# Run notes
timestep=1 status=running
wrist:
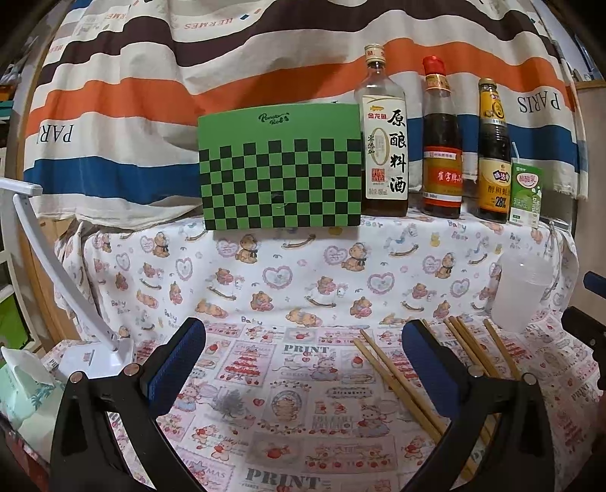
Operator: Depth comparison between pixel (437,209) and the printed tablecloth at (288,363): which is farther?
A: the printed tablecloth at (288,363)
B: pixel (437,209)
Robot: B
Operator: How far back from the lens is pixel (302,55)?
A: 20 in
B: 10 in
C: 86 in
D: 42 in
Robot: B
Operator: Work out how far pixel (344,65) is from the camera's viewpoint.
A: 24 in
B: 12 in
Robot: B
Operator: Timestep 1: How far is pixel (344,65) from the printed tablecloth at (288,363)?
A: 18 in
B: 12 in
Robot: A
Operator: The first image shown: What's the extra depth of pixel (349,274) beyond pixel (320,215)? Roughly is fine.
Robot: 2 in.
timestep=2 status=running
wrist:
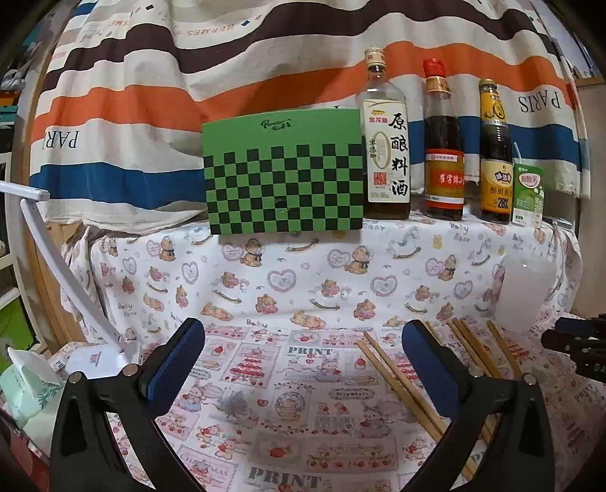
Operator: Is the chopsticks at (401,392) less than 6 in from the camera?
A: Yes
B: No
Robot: B
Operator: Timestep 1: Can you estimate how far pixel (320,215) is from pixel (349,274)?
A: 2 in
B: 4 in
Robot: B
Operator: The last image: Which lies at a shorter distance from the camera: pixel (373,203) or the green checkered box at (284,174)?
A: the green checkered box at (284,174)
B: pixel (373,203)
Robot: A
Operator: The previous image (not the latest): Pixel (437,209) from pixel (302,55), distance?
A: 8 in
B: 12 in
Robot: B
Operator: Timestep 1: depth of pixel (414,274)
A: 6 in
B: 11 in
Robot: B
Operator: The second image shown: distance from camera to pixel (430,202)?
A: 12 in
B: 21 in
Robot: A
